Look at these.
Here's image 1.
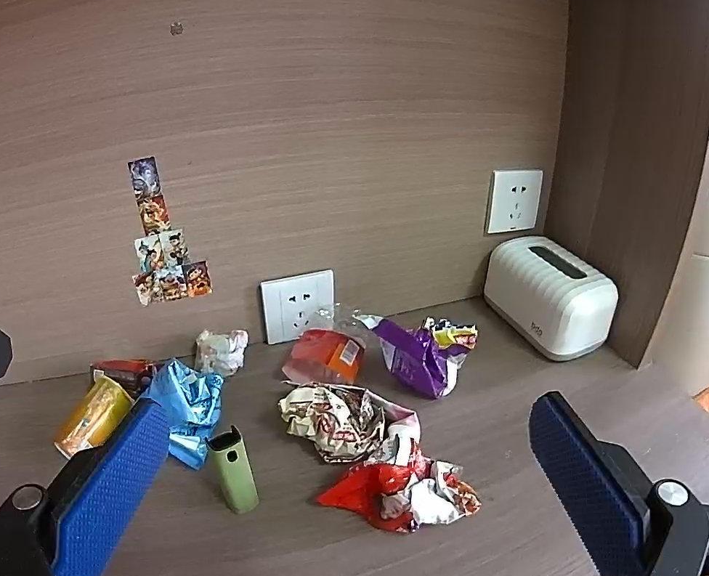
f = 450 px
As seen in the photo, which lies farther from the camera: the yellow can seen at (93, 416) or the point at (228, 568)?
the yellow can seen at (93, 416)
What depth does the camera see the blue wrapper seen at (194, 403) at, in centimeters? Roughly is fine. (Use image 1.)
37cm
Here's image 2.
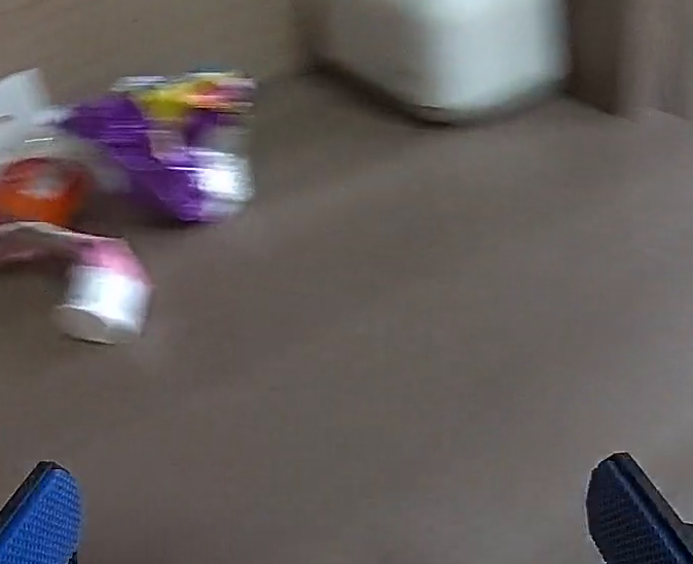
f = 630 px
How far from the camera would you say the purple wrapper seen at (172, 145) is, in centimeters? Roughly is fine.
32cm
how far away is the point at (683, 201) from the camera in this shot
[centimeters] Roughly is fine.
31cm
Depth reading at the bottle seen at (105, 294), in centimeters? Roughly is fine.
28cm
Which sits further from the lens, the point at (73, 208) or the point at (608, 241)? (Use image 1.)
the point at (608, 241)
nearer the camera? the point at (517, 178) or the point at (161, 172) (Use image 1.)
the point at (161, 172)
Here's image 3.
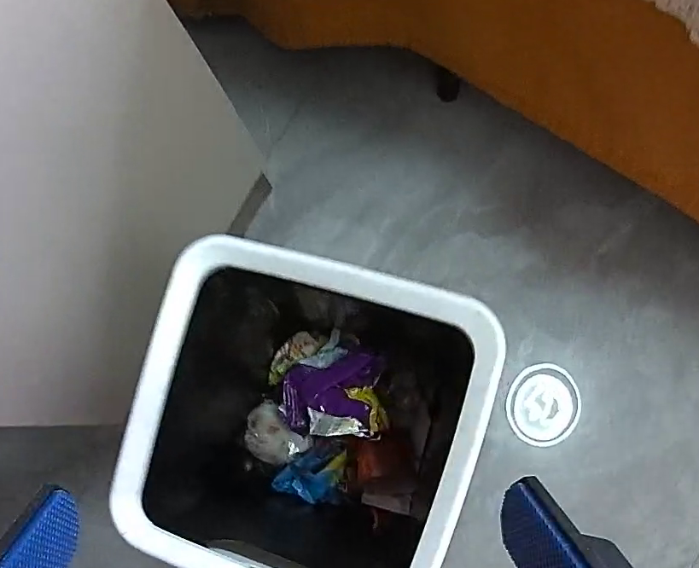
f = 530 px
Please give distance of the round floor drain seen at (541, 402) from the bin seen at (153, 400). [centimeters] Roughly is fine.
43cm
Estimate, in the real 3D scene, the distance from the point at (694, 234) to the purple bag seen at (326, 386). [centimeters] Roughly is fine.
52cm
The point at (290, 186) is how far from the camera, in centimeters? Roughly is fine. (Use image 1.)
46cm
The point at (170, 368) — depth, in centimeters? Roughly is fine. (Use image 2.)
27cm
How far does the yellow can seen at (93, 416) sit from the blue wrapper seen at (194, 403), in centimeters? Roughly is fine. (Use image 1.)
11cm
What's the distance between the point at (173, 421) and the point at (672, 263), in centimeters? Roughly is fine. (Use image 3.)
60cm
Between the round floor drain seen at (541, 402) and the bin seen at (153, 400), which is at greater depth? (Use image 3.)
the round floor drain
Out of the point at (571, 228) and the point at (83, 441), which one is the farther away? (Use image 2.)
the point at (571, 228)
